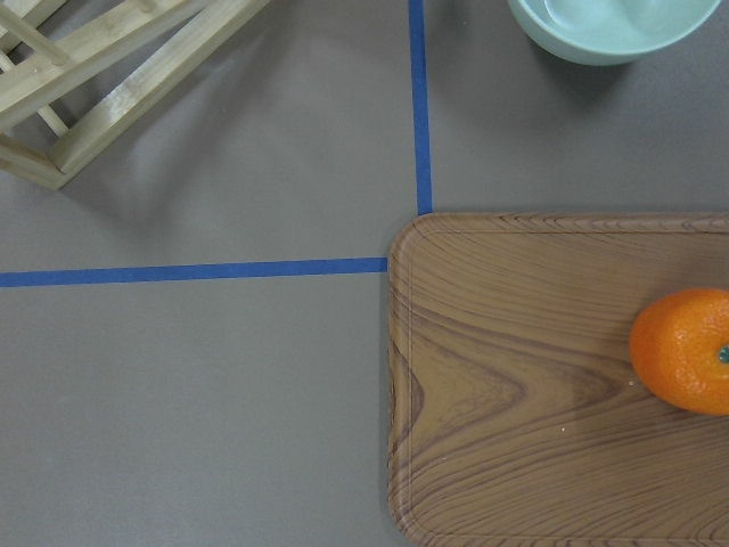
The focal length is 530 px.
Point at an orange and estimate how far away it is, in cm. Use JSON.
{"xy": [679, 335], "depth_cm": 28.7}
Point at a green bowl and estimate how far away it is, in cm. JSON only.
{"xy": [583, 31], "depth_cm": 35.0}
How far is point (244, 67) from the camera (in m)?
0.365
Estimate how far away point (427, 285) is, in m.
0.339
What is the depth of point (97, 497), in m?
0.351
